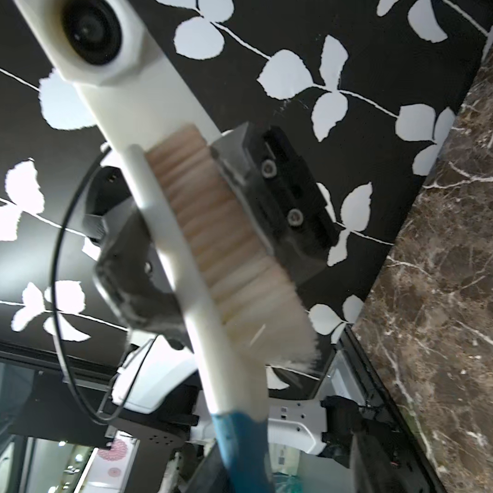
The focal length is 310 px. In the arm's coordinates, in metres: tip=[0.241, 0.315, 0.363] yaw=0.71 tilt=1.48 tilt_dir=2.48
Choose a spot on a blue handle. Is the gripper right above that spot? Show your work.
Blue handle: pixel (249, 470)
Spot straight below the gripper: right of the image
Gap right in the image ≈ 0.011 m (measured parallel to the ground, though from here the point appears left of the landing spot)
Gap up in the image ≈ -0.012 m
Image right, in the arm's axes = (cos(yaw), sin(yaw)) = (cos(0.71), sin(0.71)) = (0.758, 0.652)
Image up, in the arm's axes = (-sin(yaw), cos(yaw)) = (-0.652, 0.758)
Move = gap right × image right + gap up × image up = 0.011 × (0.758, 0.652) + (-0.012) × (-0.652, 0.758) = (0.016, -0.002) m
Goal = tip + move = (0.241, 0.315) + (0.016, -0.002) = (0.257, 0.313) m
Distance to move = √(0.016² + (-0.002)²) = 0.016 m
Lined up (within 0.02 m)? 0.016 < 0.02, so yes
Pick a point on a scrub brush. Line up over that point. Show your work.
Scrub brush: pixel (217, 253)
Spot straight below the gripper: right of the image
Gap right in the image ≈ 0.035 m (measured parallel to the ground, though from here the point appears left of the landing spot)
Gap up in the image ≈ 0.028 m
Image right, in the arm's axes = (cos(yaw), sin(yaw)) = (cos(0.71), sin(0.71)) = (0.758, 0.652)
Image up, in the arm's axes = (-sin(yaw), cos(yaw)) = (-0.652, 0.758)
Move = gap right × image right + gap up × image up = 0.035 × (0.758, 0.652) + 0.028 × (-0.652, 0.758) = (0.008, 0.044) m
Goal = tip + move = (0.241, 0.315) + (0.008, 0.044) = (0.249, 0.359) m
Distance to move = √(0.008² + 0.044²) = 0.045 m
Lined up before the move (within 0.02 m)? 0.045 ≥ 0.02, so no
